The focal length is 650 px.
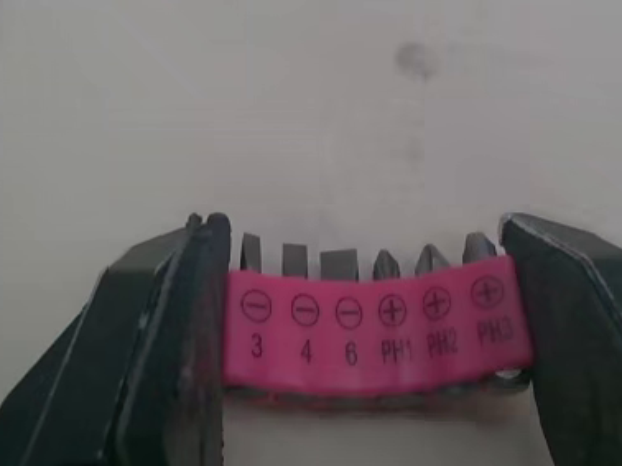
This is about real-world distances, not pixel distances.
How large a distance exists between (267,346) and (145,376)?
0.032 m

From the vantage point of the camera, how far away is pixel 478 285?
0.306 ft

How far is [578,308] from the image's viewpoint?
7.4 centimetres

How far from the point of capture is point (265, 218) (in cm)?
10.7

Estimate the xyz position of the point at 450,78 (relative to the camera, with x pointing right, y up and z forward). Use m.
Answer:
(0.027, 0.030, 0.123)

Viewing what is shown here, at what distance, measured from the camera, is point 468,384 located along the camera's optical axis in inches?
3.59

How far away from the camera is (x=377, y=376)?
0.306 feet

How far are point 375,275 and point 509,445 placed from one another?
0.097ft

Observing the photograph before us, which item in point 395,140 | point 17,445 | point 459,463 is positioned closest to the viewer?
point 17,445

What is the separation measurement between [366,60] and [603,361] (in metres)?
0.079

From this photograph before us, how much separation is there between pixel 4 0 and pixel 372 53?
0.269 ft

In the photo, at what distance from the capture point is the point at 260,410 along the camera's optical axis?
94 mm

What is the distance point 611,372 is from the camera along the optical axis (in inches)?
2.62

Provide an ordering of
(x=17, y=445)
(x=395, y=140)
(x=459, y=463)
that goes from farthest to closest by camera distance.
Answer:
(x=395, y=140) → (x=459, y=463) → (x=17, y=445)

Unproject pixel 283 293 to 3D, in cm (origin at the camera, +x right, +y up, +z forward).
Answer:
(-0.4, -0.9, 9.7)

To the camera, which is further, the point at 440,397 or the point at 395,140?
the point at 395,140

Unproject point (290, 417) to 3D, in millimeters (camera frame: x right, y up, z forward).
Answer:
(-3, -26, 93)

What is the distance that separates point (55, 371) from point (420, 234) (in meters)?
0.059

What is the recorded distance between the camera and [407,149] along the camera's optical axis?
0.378 feet

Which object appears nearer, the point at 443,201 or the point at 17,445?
the point at 17,445

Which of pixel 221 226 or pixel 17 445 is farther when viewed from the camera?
pixel 221 226

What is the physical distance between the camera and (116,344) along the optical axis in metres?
0.065

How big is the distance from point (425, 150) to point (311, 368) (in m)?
0.045
